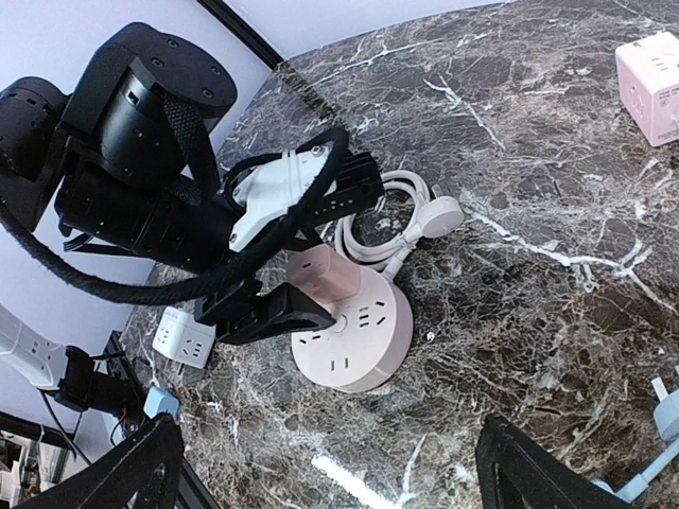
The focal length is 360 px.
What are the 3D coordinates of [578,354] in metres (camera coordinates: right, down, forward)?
(0.156, 0.062, 0.186)

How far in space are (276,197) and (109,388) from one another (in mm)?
467

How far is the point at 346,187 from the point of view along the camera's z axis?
0.196 meters

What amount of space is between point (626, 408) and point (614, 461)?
0.032 metres

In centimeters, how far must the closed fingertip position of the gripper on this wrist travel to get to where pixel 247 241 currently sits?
14.3

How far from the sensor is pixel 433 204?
26.8 centimetres

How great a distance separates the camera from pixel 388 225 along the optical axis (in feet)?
1.096

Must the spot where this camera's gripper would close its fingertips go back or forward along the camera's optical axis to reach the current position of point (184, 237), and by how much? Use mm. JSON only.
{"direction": "forward", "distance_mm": 108}

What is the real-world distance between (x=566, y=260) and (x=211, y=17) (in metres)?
0.840

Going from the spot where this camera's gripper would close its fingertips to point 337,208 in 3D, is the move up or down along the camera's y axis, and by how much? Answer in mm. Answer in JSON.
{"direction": "up", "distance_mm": 79}

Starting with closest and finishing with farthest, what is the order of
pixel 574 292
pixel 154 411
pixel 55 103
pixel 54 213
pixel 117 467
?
pixel 117 467 < pixel 55 103 < pixel 574 292 < pixel 154 411 < pixel 54 213

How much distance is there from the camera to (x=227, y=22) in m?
0.696

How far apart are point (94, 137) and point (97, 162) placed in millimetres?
13

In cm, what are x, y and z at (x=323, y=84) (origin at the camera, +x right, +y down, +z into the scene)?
(-1.1, -28.5, 56.1)

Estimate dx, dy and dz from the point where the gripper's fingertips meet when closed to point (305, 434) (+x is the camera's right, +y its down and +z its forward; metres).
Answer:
(-0.022, 0.100, 0.192)

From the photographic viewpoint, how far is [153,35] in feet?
0.449

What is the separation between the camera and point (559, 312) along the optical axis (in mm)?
206

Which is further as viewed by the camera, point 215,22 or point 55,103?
point 215,22

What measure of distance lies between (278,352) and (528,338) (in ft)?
0.758

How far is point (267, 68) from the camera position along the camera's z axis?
0.805 m

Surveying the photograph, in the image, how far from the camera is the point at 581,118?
0.814 ft

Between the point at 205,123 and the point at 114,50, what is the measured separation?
5.4cm

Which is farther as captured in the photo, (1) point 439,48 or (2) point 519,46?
(1) point 439,48

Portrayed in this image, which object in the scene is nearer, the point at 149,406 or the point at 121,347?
the point at 149,406

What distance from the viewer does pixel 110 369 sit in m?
0.572

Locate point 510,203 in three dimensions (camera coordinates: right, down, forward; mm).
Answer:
(144, -42, 264)

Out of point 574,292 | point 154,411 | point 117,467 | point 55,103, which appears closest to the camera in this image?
point 117,467
